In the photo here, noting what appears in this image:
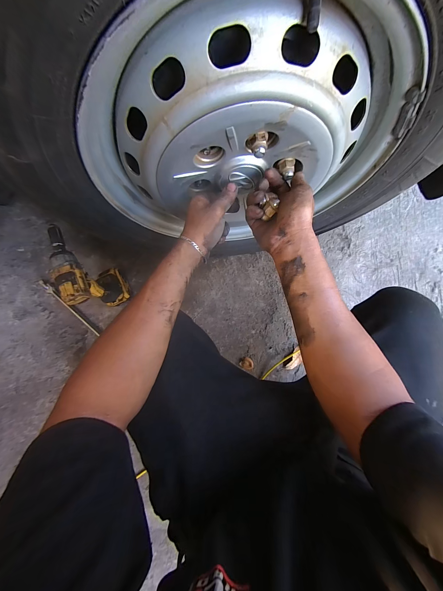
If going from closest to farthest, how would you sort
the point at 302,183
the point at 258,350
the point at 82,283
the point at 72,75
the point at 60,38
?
the point at 60,38 → the point at 72,75 → the point at 302,183 → the point at 82,283 → the point at 258,350

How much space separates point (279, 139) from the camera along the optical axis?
281mm

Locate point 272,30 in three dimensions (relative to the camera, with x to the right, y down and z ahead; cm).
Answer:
(4.3, -22.7, 19.0)

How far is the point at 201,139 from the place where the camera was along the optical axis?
0.260m

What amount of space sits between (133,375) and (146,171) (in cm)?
27.0

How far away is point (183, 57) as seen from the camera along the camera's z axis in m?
0.203

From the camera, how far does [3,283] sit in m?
0.742

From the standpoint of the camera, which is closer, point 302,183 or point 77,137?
point 77,137

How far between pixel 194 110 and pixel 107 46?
8.1 cm

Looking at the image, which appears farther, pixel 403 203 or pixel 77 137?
pixel 403 203

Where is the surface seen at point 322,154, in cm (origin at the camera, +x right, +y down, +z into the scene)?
(13.7, -19.1, 30.1)

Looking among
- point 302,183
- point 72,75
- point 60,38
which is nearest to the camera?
point 60,38

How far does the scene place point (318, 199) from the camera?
1.511 feet

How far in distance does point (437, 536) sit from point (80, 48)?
458 mm

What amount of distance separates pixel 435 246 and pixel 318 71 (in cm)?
79.3

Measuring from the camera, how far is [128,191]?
0.393 m

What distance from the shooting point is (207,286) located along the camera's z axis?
74.6 cm

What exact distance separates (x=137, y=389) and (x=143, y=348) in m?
0.047

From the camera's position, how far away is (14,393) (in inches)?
27.54

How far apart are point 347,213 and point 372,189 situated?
0.231ft

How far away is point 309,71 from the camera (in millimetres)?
214

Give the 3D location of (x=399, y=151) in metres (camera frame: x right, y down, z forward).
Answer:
(0.253, -0.205, 0.316)

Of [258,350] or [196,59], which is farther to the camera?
[258,350]
